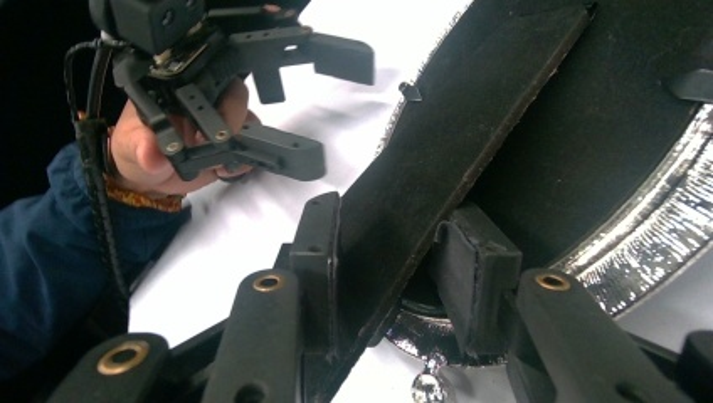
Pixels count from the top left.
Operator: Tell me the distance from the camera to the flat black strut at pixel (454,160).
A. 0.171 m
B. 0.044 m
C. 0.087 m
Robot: C
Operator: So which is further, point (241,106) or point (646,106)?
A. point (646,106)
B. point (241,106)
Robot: B
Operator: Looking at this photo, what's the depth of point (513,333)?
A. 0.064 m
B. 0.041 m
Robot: A
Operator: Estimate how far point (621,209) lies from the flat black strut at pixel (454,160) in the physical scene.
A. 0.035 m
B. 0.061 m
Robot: A
